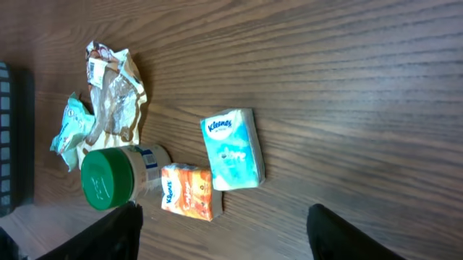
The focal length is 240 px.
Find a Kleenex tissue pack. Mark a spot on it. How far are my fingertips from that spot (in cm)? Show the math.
Where the fingertips would meet: pixel (228, 214), depth ≈ 9.5 cm
Kleenex tissue pack: pixel (228, 127), depth ≈ 22.1 cm
Forward = object depth − fingertip depth = 22.1 − 9.5 = 12.6 cm
Right of the fingertips ≈ 0.0 cm
Down from the fingertips ≈ -3.6 cm
Distance = √(forward² + right² + down²) = √(12.6² + 0.0² + (-3.6)²) = 13.1 cm
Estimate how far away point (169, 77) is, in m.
0.301
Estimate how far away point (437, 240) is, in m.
0.166
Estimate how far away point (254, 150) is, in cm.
21.4
